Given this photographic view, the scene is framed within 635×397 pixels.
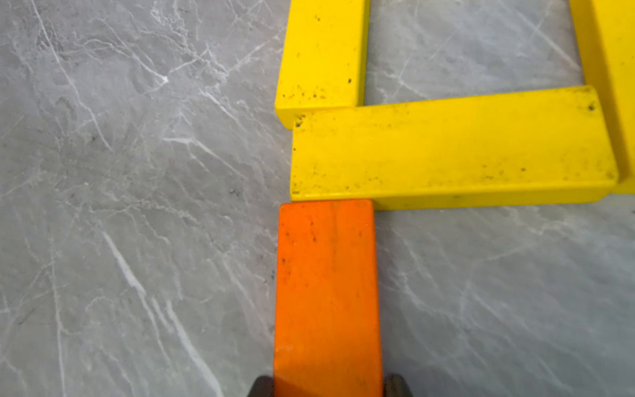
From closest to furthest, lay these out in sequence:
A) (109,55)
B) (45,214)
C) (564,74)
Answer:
(564,74), (45,214), (109,55)

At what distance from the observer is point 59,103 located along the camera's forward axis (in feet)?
0.561

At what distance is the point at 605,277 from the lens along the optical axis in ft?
0.315

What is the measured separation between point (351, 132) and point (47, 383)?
13.2 centimetres

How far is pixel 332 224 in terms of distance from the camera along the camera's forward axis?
104mm

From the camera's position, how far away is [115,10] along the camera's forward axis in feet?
0.603

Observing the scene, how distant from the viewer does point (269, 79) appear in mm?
146

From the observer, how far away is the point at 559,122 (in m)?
0.098

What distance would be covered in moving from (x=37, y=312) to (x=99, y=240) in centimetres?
3.2

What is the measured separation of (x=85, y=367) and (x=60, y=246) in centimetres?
4.7

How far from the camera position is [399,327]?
105mm

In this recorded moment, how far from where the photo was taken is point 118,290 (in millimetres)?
131

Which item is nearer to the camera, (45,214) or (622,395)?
(622,395)

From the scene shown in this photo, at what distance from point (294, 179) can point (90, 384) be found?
95mm

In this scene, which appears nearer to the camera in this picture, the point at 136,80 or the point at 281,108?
the point at 281,108

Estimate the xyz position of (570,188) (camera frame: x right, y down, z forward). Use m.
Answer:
(0.069, -0.003, 0.093)

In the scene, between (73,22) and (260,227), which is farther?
(73,22)

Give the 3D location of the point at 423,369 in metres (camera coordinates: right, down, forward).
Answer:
(0.031, 0.045, 0.100)

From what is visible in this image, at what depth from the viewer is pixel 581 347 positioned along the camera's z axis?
0.303ft

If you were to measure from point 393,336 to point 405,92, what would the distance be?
0.261 feet

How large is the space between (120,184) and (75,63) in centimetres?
7.5

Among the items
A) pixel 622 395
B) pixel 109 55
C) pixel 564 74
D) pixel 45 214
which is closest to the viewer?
pixel 622 395

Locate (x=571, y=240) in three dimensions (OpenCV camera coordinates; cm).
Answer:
(7.5, 1.1, 10.1)
